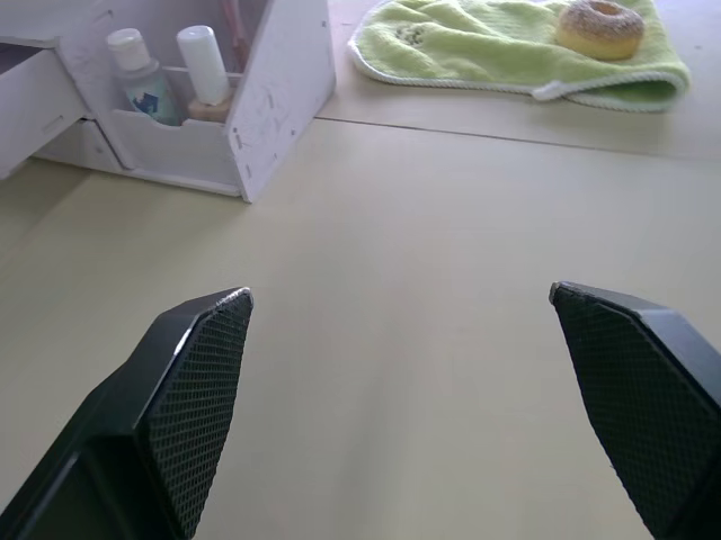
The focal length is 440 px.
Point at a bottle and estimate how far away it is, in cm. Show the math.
Pixel: (139, 72)
Edge pixels: (123, 88), (161, 72)
Apparent size = √((161 - 123)² + (88 - 72)²) = 41 px
Actual size ≈ 2.9 cm
Depth = focal length · actual size / apparent size = 440 · 2.9 / 41 = 31.1 cm
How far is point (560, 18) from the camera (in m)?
0.438
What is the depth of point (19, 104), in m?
0.289
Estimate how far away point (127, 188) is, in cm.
37.3
